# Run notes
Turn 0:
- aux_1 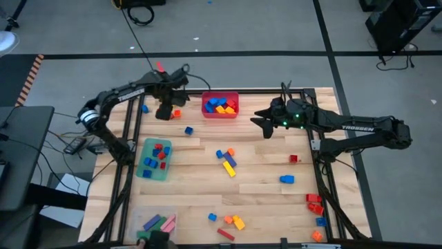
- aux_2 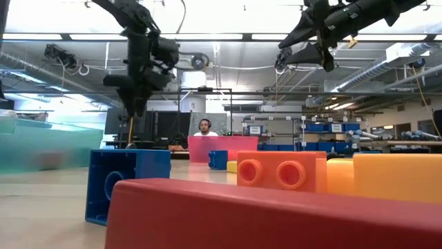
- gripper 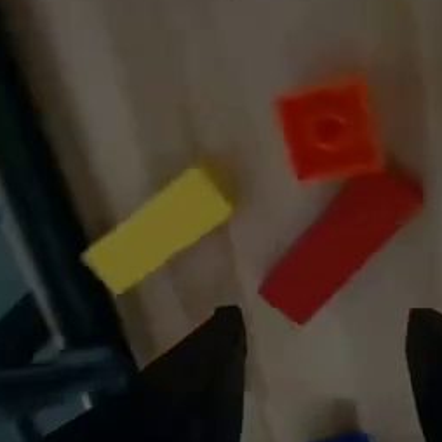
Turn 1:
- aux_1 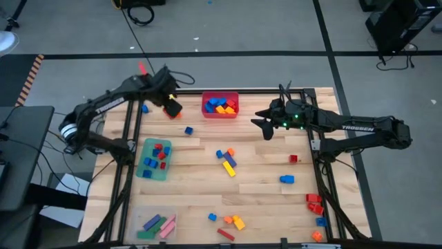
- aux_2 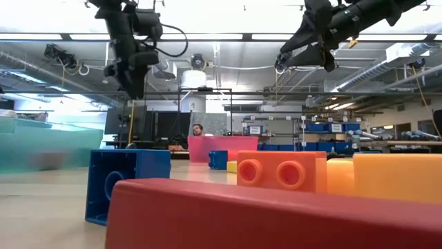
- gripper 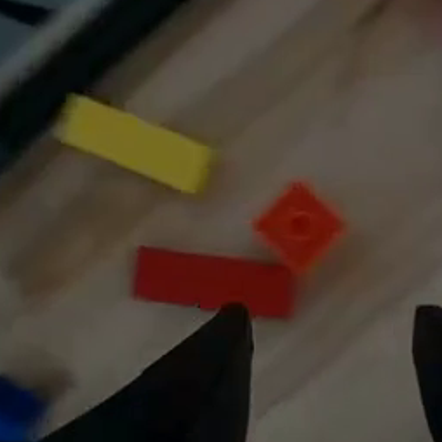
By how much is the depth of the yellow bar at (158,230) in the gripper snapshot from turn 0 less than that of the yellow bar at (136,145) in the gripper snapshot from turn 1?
3.6cm
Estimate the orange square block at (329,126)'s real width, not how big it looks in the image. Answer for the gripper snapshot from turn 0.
~3.1cm
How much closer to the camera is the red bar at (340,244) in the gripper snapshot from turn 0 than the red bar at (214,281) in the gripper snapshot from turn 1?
4.6cm
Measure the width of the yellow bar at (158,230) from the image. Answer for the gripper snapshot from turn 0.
~2.3cm
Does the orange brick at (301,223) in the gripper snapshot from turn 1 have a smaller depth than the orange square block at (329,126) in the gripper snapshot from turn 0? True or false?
False
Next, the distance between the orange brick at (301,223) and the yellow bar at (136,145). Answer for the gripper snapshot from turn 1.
~8.7cm
